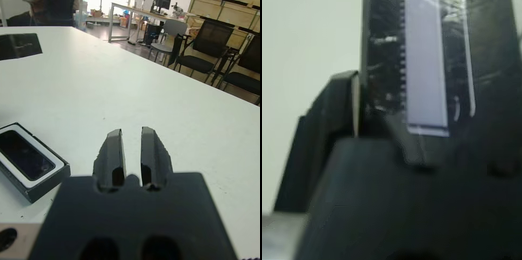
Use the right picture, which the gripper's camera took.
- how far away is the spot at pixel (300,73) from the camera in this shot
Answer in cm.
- It's roughly 23.3 centimetres from the lens.
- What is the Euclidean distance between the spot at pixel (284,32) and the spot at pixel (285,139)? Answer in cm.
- 10.6 centimetres
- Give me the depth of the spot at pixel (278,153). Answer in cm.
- Looks like 20.4 centimetres.
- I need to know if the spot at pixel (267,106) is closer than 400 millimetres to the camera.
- yes
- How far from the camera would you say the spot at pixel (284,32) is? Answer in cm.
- 25.6 centimetres, roughly.
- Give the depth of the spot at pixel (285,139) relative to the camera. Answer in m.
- I'd estimate 0.208 metres.
